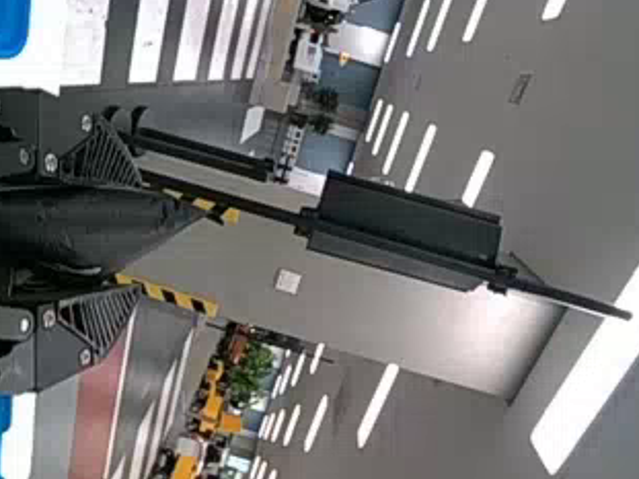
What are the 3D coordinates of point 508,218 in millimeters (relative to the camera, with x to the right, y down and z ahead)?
(1400, -154, 3437)

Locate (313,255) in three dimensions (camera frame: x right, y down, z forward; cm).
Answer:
(-3.9, 8.9, 241.1)

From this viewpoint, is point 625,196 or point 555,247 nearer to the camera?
point 625,196

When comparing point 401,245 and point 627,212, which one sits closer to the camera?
point 401,245

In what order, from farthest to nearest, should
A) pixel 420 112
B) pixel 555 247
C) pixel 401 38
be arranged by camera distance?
1. pixel 401 38
2. pixel 420 112
3. pixel 555 247

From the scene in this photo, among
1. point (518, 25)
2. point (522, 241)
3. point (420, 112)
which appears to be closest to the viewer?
point (522, 241)

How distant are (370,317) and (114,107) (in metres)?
1.752

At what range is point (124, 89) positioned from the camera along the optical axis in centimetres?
220.0

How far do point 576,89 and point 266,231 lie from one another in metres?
2.277

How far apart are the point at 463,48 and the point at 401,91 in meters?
1.932

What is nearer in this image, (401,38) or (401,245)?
(401,245)

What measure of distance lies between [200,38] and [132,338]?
2359 mm

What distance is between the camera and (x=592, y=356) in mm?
2209

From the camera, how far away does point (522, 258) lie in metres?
3.084

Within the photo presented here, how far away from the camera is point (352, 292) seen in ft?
8.132

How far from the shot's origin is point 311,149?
916.5cm

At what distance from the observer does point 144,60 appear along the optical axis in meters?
2.337

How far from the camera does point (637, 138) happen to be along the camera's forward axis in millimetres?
2369

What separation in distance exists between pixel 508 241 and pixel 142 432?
405.8cm

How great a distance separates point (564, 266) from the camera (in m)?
2.655

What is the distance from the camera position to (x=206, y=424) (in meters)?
7.119

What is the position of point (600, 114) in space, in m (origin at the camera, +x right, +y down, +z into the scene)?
(1.631, -0.732, 2.717)

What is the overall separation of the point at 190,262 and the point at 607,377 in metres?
2.093
